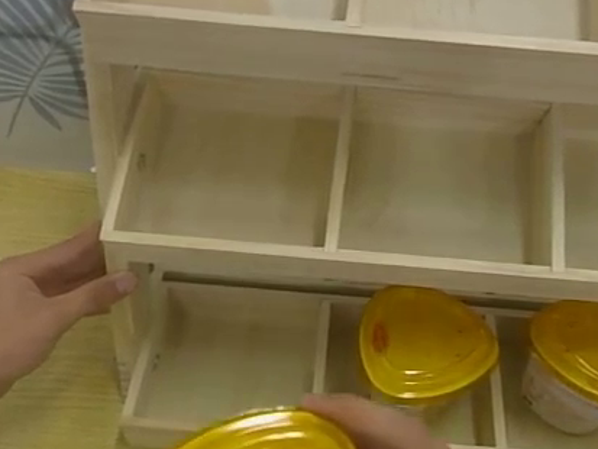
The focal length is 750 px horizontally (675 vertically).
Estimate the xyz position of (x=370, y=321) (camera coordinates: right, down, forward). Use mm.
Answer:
(49, 74, 517)

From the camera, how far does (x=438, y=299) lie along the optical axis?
513mm

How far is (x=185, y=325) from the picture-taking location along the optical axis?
64.2cm

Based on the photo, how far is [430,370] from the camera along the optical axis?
1.620 ft

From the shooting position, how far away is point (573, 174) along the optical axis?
18.86 inches

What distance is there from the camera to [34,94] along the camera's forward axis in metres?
0.65

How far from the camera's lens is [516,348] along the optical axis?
23.07 inches

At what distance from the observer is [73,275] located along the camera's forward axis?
0.52 meters

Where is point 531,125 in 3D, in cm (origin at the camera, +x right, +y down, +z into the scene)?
(15.5, -7.3, 48.9)

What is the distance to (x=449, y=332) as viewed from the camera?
500 mm

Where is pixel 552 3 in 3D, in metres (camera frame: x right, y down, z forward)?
(0.141, -0.136, 0.404)

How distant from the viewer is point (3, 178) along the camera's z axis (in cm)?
74.9
